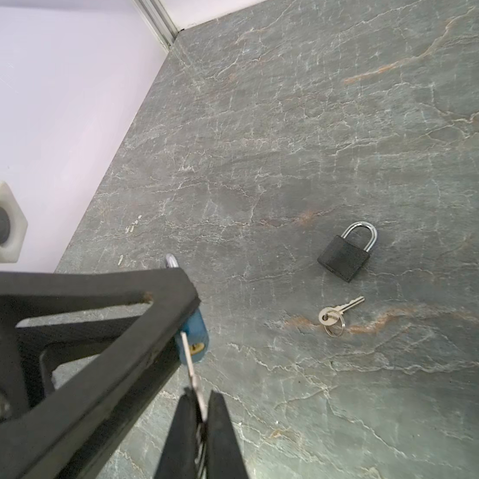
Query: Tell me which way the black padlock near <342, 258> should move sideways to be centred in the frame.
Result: left
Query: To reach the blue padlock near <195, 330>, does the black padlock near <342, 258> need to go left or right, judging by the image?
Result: left
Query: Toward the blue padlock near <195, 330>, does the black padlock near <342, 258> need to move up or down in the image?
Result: down
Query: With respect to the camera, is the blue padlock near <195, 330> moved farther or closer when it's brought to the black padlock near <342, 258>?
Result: farther
